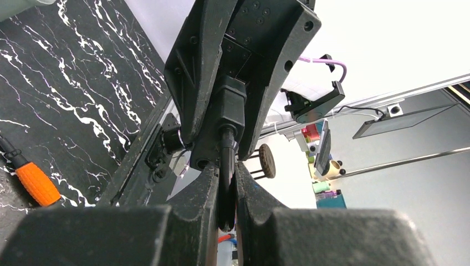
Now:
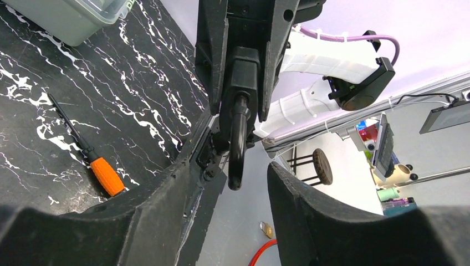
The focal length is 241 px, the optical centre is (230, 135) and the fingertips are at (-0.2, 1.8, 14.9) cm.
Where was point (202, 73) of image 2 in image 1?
[169, 79]
